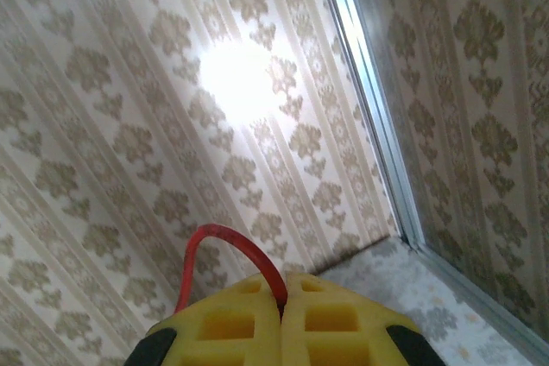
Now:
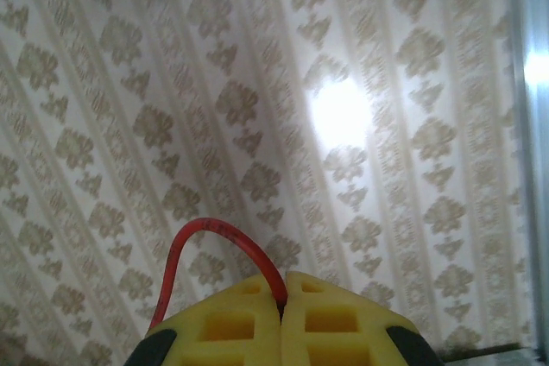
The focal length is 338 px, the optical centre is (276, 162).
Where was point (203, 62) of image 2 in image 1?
[40, 32]
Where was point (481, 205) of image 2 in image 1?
[332, 125]
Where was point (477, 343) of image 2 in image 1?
[358, 244]
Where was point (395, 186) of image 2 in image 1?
[258, 123]
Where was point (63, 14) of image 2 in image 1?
out of view
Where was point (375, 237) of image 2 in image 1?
[252, 172]
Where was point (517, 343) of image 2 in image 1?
[387, 234]
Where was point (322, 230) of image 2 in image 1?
[203, 177]
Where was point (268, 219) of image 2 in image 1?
[149, 177]
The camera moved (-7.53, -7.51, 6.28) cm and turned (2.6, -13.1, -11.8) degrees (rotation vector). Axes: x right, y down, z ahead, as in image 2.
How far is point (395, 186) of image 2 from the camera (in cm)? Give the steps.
Same point in image 1: (258, 123)
Lens distortion: small
Corrected for the turn = (258, 123) rotated by (-2.6, 13.1, 11.8) degrees = (342, 143)
Disparity in x = 342 - 395 = -53 px
Pixels from centre = 342 - 276 = 66 px
Depth = (focal length · move right - pixels from centre · move ahead) / disparity = (338 · (-7.53) - 66 · 6.28) / (-53) = (-2545.14 - 414.48) / (-53) = -2959.62 / (-53) = 55.8 cm
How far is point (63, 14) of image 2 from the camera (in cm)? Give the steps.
Same point in image 1: out of view, so can't triangulate
Estimated depth ≈ 49.6 cm
